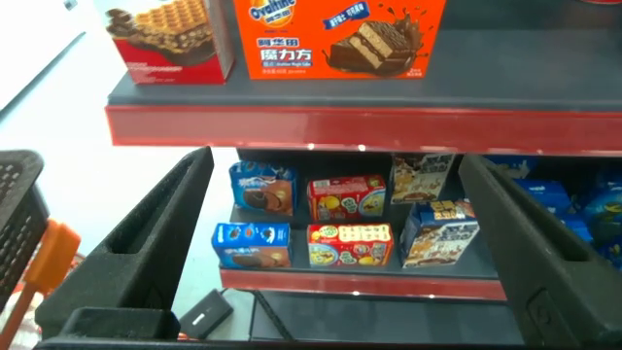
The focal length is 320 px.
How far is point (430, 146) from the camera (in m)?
0.298
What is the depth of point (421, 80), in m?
0.307
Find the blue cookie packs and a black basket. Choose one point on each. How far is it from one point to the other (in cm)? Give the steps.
Blue cookie packs: pixel (251, 242), depth: about 55.3 cm
Black basket: pixel (17, 224), depth: about 31.3 cm
Offset in the image plane: about 19.5 cm
Depth offset = 55.3 - 31.3 = 24.0 cm
Straight-line distance = sqrt(offset in the image plane^2 + depth offset^2) = sqrt(19.5^2 + 24.0^2) = 30.9 cm
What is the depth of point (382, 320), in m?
0.889
